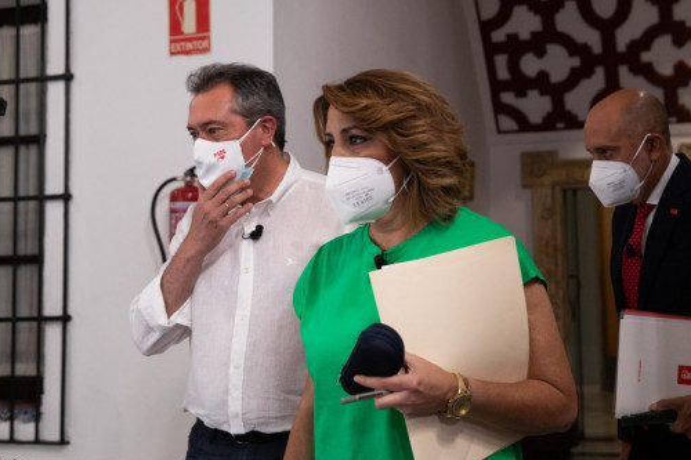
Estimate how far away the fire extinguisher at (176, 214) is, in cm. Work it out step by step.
Opposite edges: (193, 167), (163, 263)
Real span ≈ 36.5 cm
Apparent span = √((193 − 163)² + (263 − 167)²) = 101 px
Focal length ≈ 850 px
Depth = focal length × real span ÷ apparent span = 850 × 36.5 ÷ 101 = 307.2 cm
